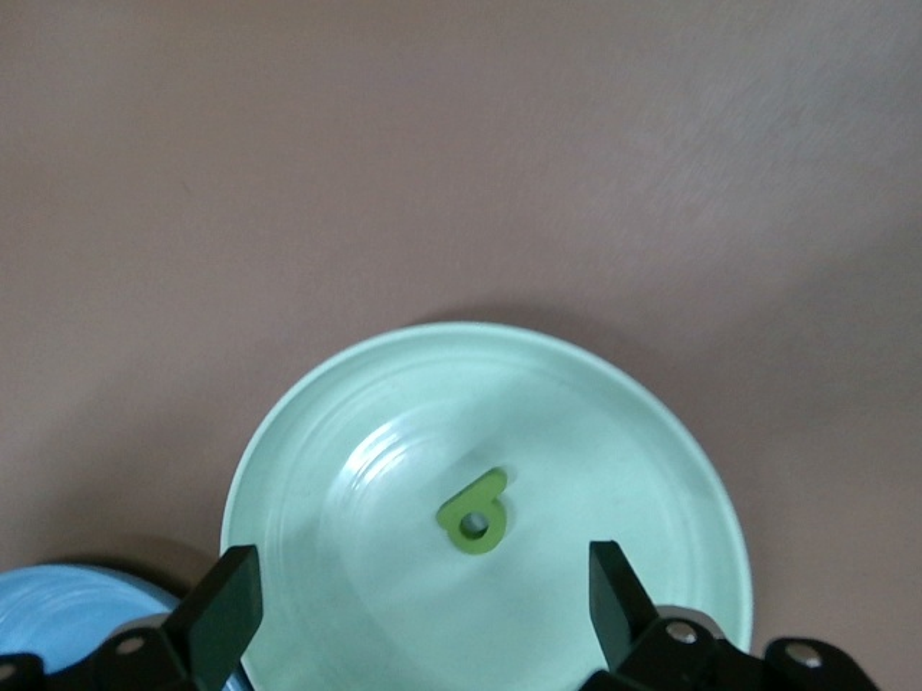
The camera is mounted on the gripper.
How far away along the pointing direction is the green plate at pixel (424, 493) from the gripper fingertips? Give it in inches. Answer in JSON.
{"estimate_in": 2.5}
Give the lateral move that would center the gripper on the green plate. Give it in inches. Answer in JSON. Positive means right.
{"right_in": -0.2}
